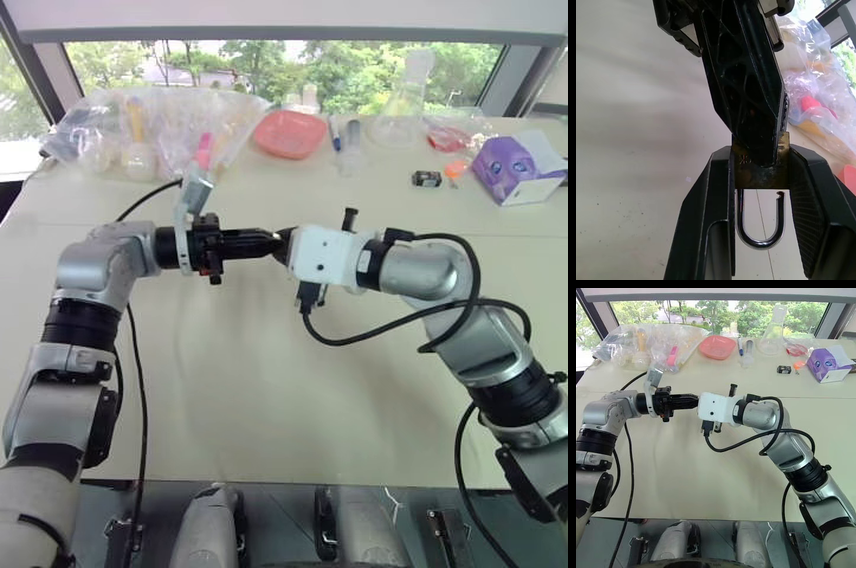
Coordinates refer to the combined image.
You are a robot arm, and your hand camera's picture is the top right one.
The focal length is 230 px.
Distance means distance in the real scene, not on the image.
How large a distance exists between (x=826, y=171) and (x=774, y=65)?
4.2 cm

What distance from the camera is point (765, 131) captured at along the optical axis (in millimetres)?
85

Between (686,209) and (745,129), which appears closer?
(686,209)

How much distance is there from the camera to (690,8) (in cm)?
10.3

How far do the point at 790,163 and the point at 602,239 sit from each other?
145mm

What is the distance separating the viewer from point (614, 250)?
164 mm

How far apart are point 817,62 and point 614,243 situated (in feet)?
1.550

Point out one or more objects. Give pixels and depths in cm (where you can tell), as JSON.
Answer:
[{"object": "brass padlock", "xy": [752, 175], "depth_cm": 9.2}, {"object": "silvery shackle", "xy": [760, 239]}]

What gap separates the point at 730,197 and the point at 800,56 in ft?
1.433

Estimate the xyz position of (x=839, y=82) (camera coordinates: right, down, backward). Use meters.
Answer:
(0.262, -0.123, -0.480)

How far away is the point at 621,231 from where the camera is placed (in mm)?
173

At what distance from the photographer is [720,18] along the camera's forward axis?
83 mm

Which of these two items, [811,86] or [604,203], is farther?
[811,86]

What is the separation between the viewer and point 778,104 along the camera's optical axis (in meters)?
0.081

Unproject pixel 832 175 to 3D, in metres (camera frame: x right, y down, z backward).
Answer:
(0.036, 0.011, -0.069)

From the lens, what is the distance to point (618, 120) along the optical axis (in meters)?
0.211

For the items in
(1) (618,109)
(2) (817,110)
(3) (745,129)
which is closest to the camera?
(3) (745,129)

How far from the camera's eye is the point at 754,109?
0.084 metres
